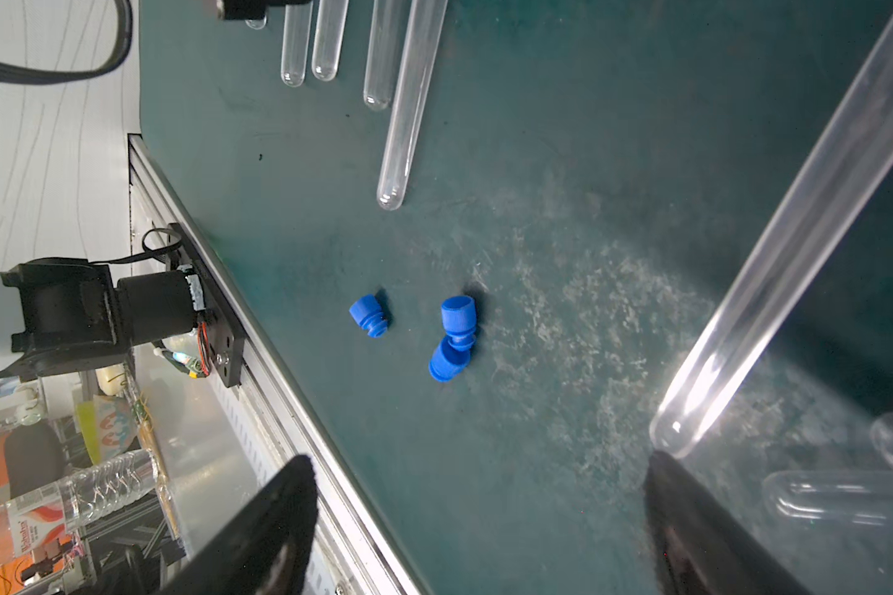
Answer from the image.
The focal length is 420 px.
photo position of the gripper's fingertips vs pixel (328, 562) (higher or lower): higher
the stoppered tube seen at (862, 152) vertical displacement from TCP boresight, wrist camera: up 6.0 cm
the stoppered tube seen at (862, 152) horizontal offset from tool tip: right 9.7 cm
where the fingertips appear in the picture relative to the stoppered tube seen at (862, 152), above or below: below
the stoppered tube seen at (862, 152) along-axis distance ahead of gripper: 4.2 cm
